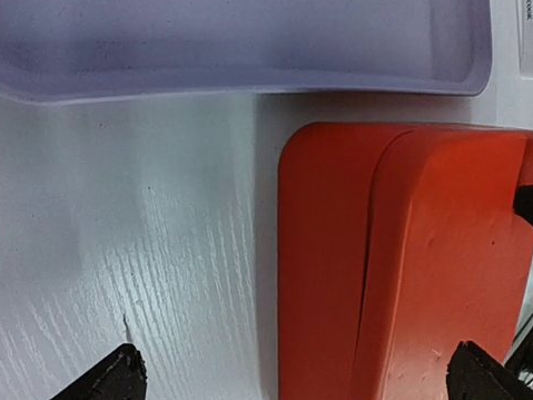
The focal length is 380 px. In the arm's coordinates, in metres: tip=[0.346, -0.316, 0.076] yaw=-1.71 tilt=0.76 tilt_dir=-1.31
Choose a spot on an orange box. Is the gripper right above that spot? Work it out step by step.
Orange box: pixel (405, 247)
Going straight down, the gripper lands at: (186, 287)
Offset right in the image ≈ 0.050 m
Offset up in the image ≈ 0.023 m
Image right, in the arm's axes = (cos(yaw), sin(yaw)) = (cos(-1.71), sin(-1.71)) = (-0.139, -0.990)
Image up, in the arm's axes = (-sin(yaw), cos(yaw)) = (0.990, -0.139)
Move = offset right × image right + offset up × image up = 0.050 × (-0.139, -0.990) + 0.023 × (0.990, -0.139) = (0.016, -0.053) m
New position = tip + move = (0.346, -0.316) + (0.016, -0.053) = (0.362, -0.369) m
Distance to move = √(0.016² + (-0.053)²) = 0.055 m
Lined up (within 0.02 m)? 0.055 ≥ 0.02, so no
